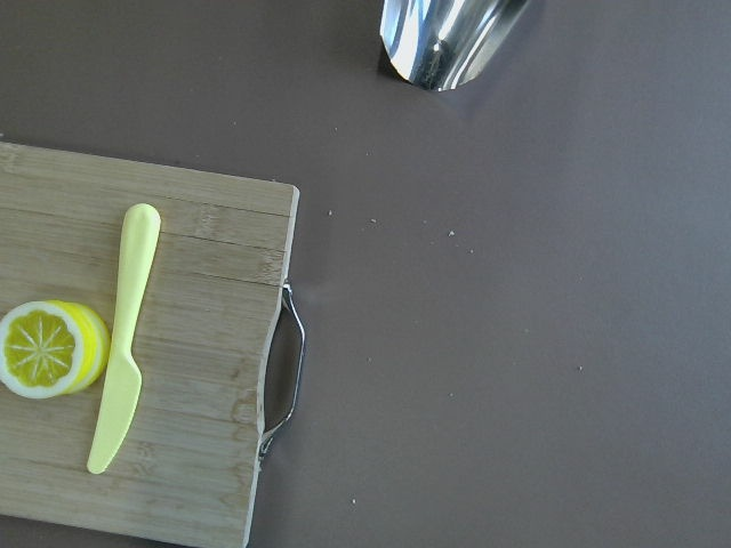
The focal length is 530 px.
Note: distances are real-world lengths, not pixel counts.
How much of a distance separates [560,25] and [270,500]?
1.206 ft

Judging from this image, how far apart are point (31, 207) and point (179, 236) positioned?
0.098 meters

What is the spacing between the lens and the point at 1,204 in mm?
337

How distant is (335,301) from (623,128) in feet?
0.723

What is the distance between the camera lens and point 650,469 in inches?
13.68

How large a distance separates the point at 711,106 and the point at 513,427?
0.810 feet

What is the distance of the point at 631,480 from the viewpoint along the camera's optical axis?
0.348 metres

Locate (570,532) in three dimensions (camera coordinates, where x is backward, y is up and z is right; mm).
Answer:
(-349, -172, 135)

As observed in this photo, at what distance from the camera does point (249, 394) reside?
1.103 ft

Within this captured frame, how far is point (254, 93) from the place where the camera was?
1.147 ft

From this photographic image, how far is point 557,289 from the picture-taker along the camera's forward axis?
0.348 metres

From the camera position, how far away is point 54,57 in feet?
1.154

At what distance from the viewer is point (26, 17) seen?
352 millimetres

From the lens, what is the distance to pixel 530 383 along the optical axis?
349 mm

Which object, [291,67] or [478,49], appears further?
[291,67]

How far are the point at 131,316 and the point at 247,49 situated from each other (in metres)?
0.189

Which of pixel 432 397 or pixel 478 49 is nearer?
pixel 478 49

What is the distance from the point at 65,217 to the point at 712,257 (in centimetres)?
41.9

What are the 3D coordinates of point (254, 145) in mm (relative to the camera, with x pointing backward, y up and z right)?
(-350, 84, -75)

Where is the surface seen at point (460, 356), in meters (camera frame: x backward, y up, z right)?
(-0.349, -0.056, 0.062)
